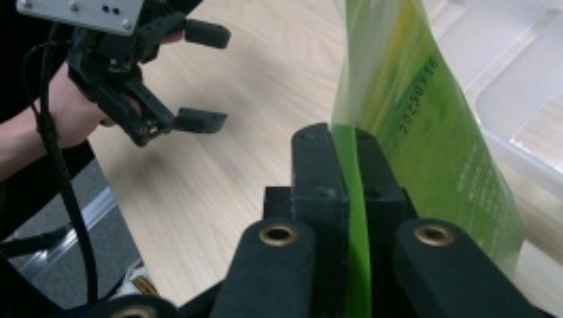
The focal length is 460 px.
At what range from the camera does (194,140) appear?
1.515 feet

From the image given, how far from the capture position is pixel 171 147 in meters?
0.474

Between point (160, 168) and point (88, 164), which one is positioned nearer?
point (160, 168)

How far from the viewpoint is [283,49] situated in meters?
0.468

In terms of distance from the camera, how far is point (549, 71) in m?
0.279

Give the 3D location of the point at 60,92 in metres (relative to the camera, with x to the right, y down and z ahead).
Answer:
(-0.183, -0.056, 0.380)

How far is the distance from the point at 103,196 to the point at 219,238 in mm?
1311

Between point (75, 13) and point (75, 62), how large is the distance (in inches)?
2.01

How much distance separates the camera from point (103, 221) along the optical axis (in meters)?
1.549

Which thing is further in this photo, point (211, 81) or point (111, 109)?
point (211, 81)

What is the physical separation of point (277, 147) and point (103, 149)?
0.240 meters

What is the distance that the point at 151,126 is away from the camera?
360 mm

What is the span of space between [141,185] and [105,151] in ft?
0.313

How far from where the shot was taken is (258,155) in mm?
408

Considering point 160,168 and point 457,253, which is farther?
point 160,168

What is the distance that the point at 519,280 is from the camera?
0.257 metres

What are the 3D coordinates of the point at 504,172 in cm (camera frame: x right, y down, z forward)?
(14.2, 0.9, 29.2)

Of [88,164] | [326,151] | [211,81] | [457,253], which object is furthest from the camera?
[88,164]

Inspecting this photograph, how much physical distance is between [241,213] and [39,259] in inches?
55.79

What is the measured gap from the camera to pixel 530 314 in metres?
0.055

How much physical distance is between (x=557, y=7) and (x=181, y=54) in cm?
39.8

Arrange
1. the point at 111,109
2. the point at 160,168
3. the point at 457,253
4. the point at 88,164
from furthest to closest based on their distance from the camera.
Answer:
the point at 88,164
the point at 160,168
the point at 111,109
the point at 457,253

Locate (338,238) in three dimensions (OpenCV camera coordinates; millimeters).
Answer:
(10, 14, 81)
